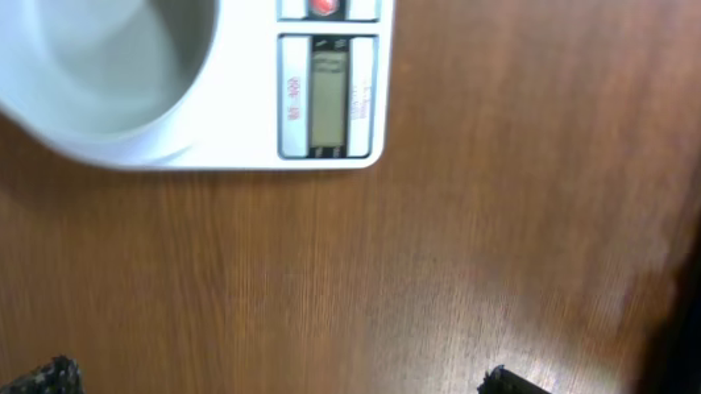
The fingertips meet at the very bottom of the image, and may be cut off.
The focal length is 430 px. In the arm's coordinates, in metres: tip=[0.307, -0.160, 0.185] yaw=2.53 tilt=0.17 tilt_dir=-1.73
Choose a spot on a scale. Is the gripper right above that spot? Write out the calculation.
Scale: pixel (282, 106)
Where the gripper would land: (310, 200)
Error right in the picture ≈ -0.016 m
Error up in the picture ≈ 0.060 m
Picture right, in the arm's axes = (cos(yaw), sin(yaw)) = (cos(2.53), sin(2.53)) = (-0.819, 0.574)
Picture up, in the arm's axes = (-sin(yaw), cos(yaw)) = (-0.574, -0.819)
Move = error right × picture right + error up × picture up = -0.016 × (-0.819, 0.574) + 0.060 × (-0.574, -0.819) = (-0.021, -0.058) m
New position = tip + move = (0.307, -0.160) + (-0.021, -0.058) = (0.286, -0.218) m
Distance to move = √((-0.021)² + (-0.058)²) = 0.062 m
Lined up (within 0.02 m)? 0.062 ≥ 0.02, so no
